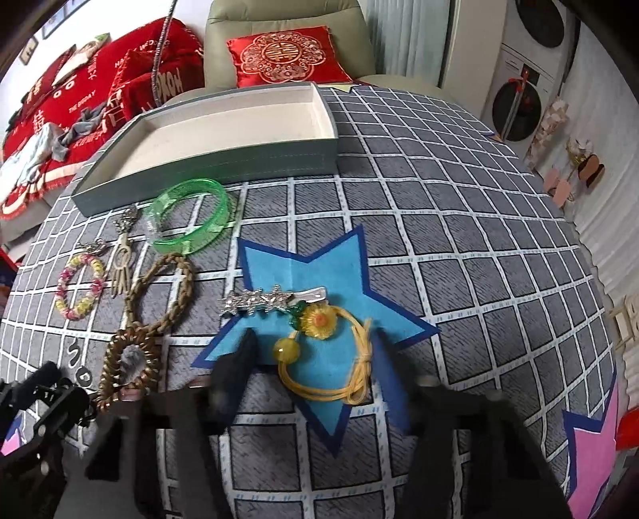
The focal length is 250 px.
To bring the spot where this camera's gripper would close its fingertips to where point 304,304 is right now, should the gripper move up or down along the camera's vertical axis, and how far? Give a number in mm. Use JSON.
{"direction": "up", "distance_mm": 20}

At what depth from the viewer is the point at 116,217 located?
18.3cm

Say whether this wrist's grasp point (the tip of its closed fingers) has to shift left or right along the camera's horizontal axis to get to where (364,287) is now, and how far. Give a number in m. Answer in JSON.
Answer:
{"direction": "right", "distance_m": 0.029}

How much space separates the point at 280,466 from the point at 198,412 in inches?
2.44

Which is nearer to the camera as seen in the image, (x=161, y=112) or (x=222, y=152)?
(x=222, y=152)

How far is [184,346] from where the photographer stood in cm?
12.2

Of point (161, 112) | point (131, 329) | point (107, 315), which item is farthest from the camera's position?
point (161, 112)

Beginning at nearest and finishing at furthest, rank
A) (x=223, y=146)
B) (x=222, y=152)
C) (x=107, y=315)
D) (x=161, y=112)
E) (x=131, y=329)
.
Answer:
(x=131, y=329)
(x=107, y=315)
(x=222, y=152)
(x=223, y=146)
(x=161, y=112)

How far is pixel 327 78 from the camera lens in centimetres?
65.1

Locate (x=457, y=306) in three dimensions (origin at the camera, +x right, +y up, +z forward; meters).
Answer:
(0.091, -0.021, 0.135)

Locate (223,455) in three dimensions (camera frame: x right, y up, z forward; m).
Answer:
(-0.044, -0.091, 0.091)

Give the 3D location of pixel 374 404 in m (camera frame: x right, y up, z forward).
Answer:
(0.031, -0.066, 0.107)

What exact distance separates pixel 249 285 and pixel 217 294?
0.021m

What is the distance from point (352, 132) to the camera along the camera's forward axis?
0.821 ft

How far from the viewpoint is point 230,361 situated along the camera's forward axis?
0.287ft

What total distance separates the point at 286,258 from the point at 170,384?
0.105 metres

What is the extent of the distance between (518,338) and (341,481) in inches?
5.65

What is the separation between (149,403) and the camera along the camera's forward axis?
0.062 metres

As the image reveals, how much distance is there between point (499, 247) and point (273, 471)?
222 mm

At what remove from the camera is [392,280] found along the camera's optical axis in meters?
0.146

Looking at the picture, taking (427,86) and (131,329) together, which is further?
(427,86)

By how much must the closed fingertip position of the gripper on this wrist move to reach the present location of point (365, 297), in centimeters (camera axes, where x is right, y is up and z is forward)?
(2.9, 2.2, 1.0)

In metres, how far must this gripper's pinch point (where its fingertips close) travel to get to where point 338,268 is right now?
0.047

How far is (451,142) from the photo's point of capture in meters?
0.257

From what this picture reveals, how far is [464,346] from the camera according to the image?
0.121 metres

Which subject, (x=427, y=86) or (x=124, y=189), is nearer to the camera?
(x=124, y=189)

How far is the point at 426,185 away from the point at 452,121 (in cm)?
24.7
